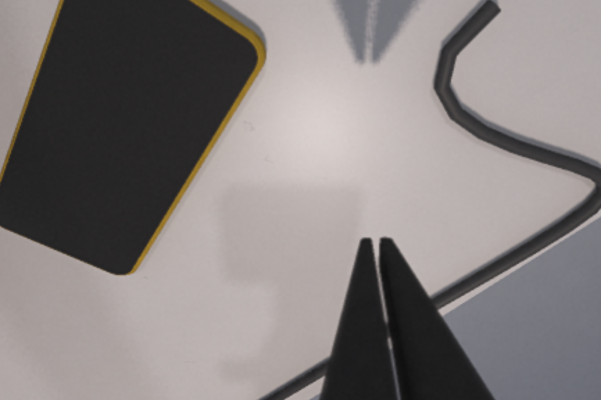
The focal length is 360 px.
* **the phone near (121, 109) lateral offset from jaws:** 0.09 m to the left.
* **approach-axis distance from the jaw tips to the phone near (121, 109):** 0.06 m.
* **the point at (275, 56) along-axis offset from fingertips:** 0.07 m.
